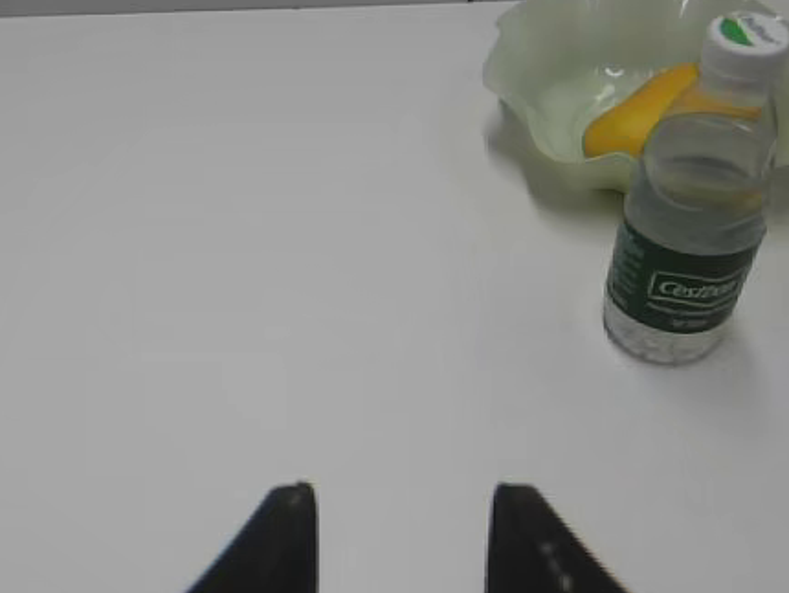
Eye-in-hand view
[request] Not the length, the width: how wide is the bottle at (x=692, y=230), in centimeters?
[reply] 5.4
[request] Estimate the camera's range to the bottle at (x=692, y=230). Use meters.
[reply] 0.390
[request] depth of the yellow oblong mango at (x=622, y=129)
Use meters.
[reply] 0.521
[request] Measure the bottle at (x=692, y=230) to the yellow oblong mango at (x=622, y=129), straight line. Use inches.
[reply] 5.9
